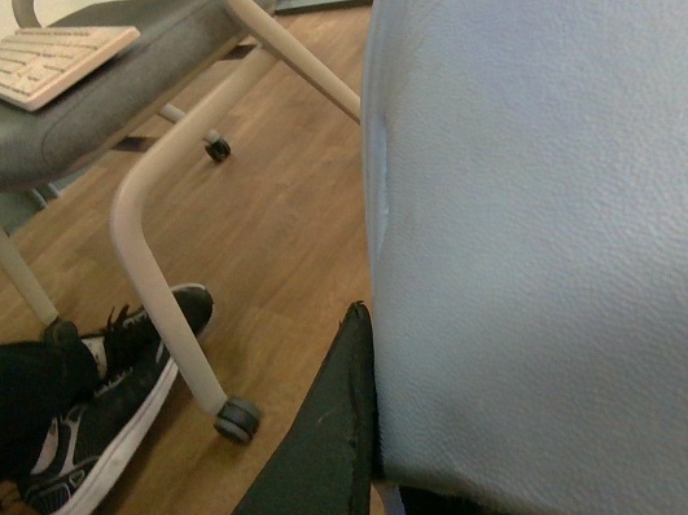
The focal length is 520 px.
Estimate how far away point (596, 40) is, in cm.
6.2
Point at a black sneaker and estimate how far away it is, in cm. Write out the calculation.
Position in the image: (103, 430)
Edge pixels: (72, 407), (134, 452)
Apparent size = √((134 - 72)² + (452 - 407)²) = 77 px
Real size ≈ 9.4 cm
Depth = focal length · real size / apparent size = 520 · 9.4 / 77 = 63.5 cm
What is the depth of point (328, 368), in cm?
7.1
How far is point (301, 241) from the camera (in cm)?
91.3
